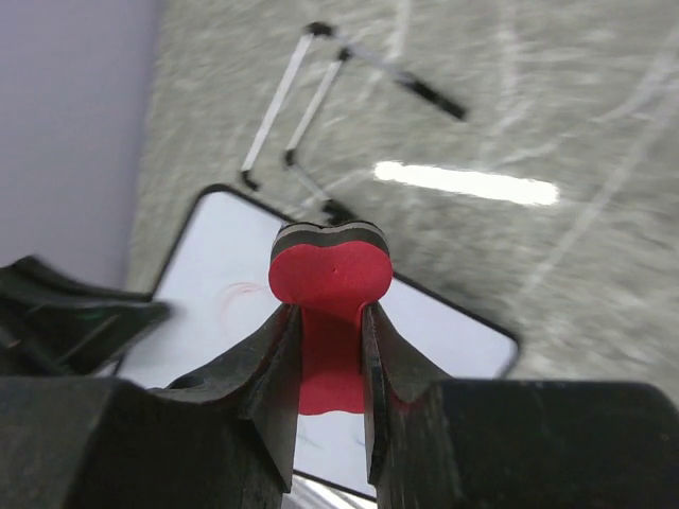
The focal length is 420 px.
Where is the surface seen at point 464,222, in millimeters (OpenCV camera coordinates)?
(111, -29, 398)

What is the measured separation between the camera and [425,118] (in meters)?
0.42

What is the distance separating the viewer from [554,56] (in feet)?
1.16

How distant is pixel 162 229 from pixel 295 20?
0.39 m

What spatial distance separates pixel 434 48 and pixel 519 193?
17.2cm

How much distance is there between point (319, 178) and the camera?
1.634 feet

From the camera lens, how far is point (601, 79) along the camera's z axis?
0.33 m

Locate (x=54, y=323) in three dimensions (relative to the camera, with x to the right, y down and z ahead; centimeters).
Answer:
(-20.8, 5.1, 29.3)

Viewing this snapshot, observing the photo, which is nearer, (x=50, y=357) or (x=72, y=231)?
(x=50, y=357)

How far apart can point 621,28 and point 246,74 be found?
0.44m

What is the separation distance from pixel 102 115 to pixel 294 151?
387mm

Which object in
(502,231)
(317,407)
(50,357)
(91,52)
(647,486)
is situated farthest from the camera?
(91,52)

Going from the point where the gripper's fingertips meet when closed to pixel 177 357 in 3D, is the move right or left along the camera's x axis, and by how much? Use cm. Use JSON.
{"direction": "left", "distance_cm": 13.1}

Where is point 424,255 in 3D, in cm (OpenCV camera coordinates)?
(7.8, 0.3, 42.1)

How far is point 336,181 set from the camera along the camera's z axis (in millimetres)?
483

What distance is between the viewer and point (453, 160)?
0.40m

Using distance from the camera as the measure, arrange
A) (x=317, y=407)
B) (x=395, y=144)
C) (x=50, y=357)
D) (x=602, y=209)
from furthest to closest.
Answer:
(x=395, y=144) → (x=602, y=209) → (x=50, y=357) → (x=317, y=407)

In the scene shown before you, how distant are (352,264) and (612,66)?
0.33m

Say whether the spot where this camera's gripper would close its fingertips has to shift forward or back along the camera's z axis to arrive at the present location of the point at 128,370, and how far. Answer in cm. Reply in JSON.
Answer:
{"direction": "forward", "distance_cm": 18.0}

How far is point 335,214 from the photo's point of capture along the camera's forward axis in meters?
0.48

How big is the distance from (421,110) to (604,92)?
161 mm

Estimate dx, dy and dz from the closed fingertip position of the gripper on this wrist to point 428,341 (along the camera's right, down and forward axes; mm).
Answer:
(83, 68, 253)

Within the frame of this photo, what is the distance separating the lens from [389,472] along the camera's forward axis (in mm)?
63

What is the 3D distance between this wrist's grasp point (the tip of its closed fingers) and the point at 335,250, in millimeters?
34

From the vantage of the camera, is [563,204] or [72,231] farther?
[72,231]

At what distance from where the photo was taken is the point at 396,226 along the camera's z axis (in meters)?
0.44

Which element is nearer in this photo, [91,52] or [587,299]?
[587,299]
